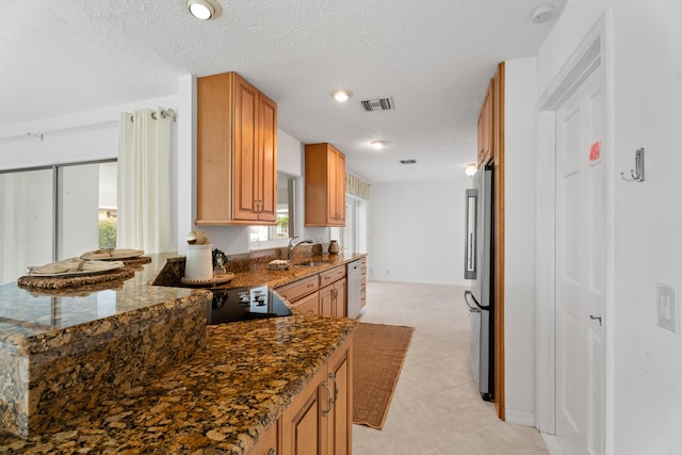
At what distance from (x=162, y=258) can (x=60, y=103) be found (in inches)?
73.3

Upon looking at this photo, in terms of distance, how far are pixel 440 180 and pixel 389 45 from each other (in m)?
5.48

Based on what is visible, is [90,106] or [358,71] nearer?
[358,71]

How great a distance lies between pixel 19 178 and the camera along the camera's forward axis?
3426 mm

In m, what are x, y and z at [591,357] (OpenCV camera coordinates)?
(1.17, 0.61, 1.46)

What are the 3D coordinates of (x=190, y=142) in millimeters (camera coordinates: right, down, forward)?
(-1100, -622, 2277)

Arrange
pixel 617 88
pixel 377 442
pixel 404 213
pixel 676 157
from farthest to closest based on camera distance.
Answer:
pixel 404 213 > pixel 377 442 > pixel 617 88 > pixel 676 157

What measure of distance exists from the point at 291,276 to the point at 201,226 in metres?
0.80

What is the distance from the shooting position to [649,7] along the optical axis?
2.96 ft

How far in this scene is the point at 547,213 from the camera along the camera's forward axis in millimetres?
1905

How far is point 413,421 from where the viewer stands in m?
2.06

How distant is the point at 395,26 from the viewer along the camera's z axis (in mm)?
1704

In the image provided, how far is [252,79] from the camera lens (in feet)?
7.63

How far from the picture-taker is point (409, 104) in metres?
2.78

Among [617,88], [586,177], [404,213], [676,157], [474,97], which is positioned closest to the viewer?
[676,157]

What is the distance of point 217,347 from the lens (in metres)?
0.96

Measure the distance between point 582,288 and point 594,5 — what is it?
49.3 inches

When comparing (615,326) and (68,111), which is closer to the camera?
(615,326)

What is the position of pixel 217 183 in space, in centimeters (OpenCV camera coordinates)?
(-89, -32, 227)

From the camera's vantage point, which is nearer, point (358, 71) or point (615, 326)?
point (615, 326)

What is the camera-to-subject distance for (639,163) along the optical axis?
934 millimetres

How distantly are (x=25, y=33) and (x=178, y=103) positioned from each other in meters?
0.92

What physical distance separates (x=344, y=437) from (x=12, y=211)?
173 inches
